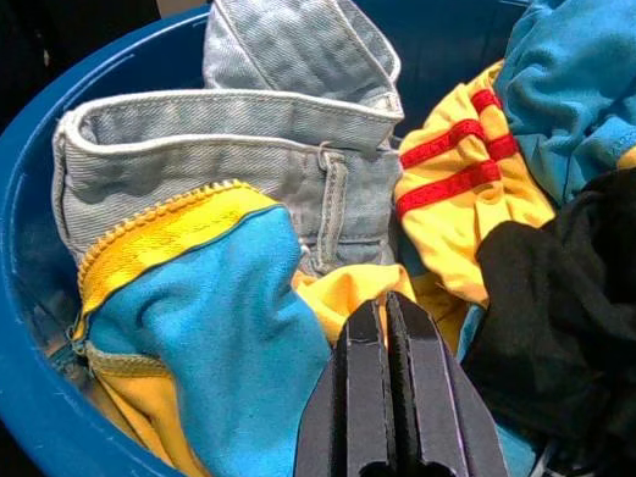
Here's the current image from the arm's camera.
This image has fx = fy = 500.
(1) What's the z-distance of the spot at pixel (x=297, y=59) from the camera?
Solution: The depth of the spot at pixel (x=297, y=59) is 21.3 centimeters.
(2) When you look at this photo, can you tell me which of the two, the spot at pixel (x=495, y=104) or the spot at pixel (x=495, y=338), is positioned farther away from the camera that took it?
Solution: Of the spot at pixel (x=495, y=104) and the spot at pixel (x=495, y=338), the one farther from the camera is the spot at pixel (x=495, y=104).
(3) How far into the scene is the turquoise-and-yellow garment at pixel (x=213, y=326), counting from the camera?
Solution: The turquoise-and-yellow garment at pixel (x=213, y=326) has a depth from the camera of 14.5 centimeters.
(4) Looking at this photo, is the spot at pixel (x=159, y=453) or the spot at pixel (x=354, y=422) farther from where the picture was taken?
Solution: Comparing the spot at pixel (x=159, y=453) with the spot at pixel (x=354, y=422), the object at greater depth is the spot at pixel (x=159, y=453).
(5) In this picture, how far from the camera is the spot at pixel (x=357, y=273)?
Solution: Relative to the camera, the spot at pixel (x=357, y=273) sits at a depth of 16.7 centimeters.
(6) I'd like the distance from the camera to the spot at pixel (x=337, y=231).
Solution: From where the picture was taken, the spot at pixel (x=337, y=231) is about 22.4 centimeters away.
